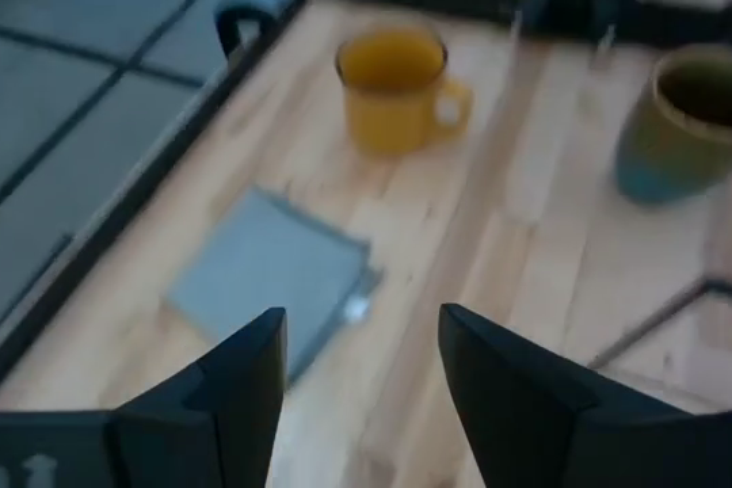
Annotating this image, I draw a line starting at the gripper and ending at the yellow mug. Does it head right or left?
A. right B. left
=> A. right
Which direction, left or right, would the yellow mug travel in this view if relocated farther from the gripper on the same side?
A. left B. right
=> B. right
